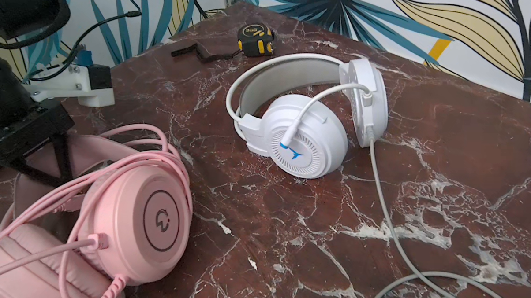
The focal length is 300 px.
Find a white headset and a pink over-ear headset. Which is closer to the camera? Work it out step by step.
White headset: at (297, 134), depth: about 30.2 cm
Pink over-ear headset: at (54, 284), depth: about 21.4 cm
Comparison: 21.4 < 30.2
Closer: pink over-ear headset
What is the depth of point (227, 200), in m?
0.353
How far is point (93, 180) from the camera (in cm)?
25.2
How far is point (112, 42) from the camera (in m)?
0.599
